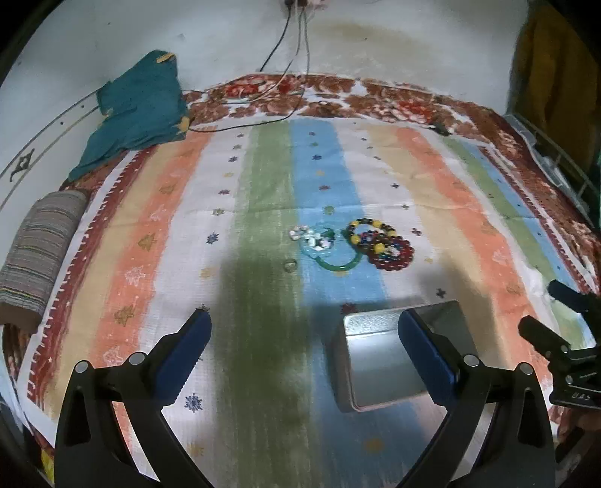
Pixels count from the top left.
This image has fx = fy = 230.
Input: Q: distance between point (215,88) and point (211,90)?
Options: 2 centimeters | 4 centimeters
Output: 2 centimeters
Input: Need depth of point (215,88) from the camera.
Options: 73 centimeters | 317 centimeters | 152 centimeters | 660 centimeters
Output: 73 centimeters
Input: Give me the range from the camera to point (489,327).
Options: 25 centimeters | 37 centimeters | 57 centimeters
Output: 25 centimeters
